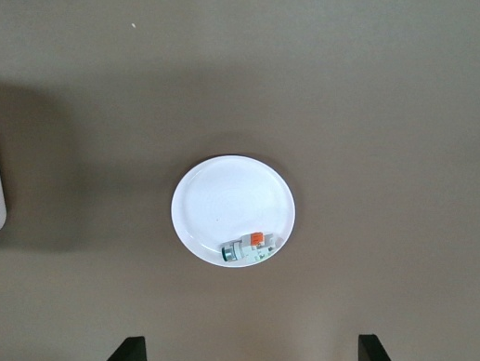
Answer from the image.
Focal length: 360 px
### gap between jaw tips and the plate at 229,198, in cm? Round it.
39 cm

